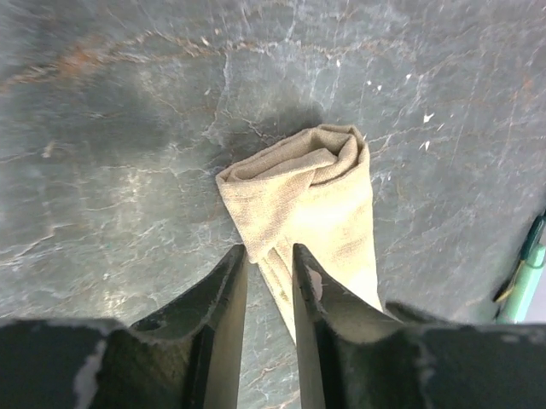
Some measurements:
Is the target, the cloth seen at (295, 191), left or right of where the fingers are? Right, judging by the image.
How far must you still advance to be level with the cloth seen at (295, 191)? 1.8 inches.
